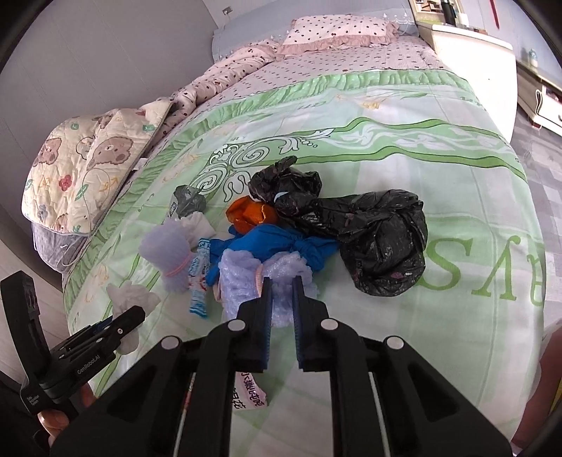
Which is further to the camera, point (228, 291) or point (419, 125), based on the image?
point (419, 125)

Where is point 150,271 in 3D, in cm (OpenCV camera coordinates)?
(-20.1, 6.7, 28.1)

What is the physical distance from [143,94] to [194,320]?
6.591 feet

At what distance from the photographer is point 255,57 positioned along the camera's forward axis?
1.200 meters

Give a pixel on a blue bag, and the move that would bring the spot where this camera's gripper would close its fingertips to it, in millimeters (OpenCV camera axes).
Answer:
[274,246], offset (-7, -22, 40)

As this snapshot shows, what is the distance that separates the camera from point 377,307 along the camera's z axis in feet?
0.467

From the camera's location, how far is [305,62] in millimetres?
927

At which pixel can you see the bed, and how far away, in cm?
(456,183), 16.5 cm

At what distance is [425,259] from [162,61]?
2.328 m

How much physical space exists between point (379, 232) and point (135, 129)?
1093mm

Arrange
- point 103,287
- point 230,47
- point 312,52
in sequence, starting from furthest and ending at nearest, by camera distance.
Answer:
1. point 230,47
2. point 312,52
3. point 103,287

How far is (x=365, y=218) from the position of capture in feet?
0.449

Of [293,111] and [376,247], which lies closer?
[376,247]

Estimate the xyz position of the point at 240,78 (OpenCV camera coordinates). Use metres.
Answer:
(-0.272, -0.989, 1.156)

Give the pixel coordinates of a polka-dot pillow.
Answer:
(337, 30)

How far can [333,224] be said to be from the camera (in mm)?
178

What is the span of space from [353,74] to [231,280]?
62.0 centimetres

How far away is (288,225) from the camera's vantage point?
0.194 metres

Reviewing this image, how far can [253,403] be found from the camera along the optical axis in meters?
0.122

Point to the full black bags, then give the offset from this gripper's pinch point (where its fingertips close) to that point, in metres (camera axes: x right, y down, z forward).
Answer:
[355, 229], offset (0.047, -0.036, 0.007)

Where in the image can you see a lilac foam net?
(242, 277)

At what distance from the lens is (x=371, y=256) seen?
126 millimetres
